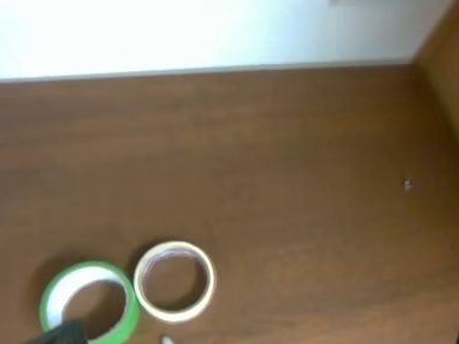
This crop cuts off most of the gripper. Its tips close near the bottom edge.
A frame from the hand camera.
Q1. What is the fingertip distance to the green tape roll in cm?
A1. 38.0 cm

